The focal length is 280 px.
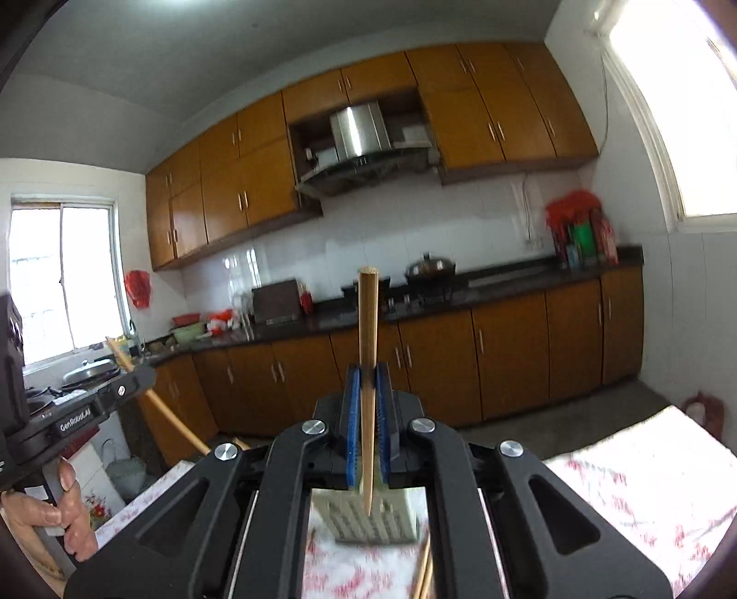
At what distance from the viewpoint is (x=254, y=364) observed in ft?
5.41

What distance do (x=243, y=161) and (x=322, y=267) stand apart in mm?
983

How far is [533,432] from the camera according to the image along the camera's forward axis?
121.7 cm

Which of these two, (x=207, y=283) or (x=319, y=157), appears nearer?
(x=319, y=157)

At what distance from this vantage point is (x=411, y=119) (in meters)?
1.79

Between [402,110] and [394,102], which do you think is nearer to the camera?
[394,102]

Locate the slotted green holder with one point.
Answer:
(373, 519)

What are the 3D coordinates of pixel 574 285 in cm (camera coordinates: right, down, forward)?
(107.5, -7.3, 120.0)

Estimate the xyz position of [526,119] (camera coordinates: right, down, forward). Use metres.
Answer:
(0.978, -1.111, 1.289)

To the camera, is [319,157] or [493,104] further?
[319,157]

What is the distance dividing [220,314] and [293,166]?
140.0 centimetres

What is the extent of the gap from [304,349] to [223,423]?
103.9 centimetres

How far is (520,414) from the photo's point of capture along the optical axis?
4.651 feet

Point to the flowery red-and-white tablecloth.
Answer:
[636,479]

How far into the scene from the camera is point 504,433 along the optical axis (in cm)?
130.2

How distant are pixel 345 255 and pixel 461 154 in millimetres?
1057

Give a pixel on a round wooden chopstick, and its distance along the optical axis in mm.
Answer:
(367, 341), 110 mm

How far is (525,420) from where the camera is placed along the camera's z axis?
4.396 ft

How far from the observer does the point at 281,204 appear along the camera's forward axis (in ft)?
5.54

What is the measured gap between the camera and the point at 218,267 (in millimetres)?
2309
